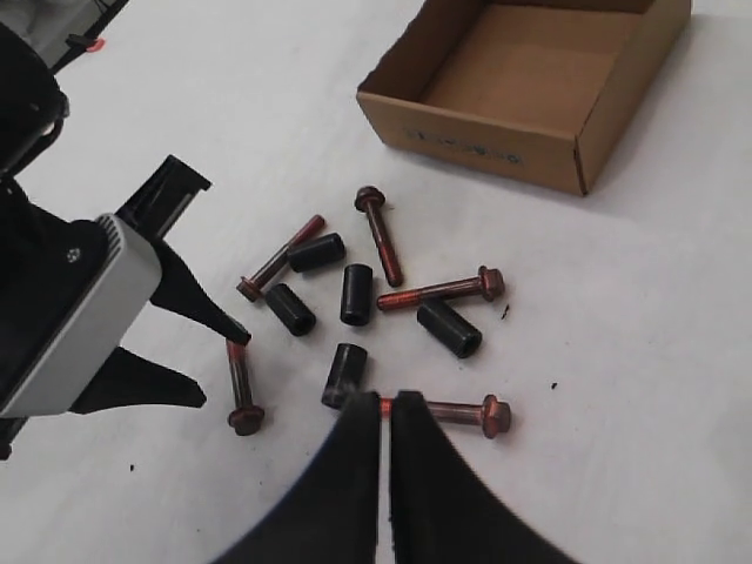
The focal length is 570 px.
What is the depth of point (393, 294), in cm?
33.0
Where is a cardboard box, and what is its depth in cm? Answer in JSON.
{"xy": [518, 88], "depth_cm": 38.2}
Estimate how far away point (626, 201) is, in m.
0.31
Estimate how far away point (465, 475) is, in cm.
7.9
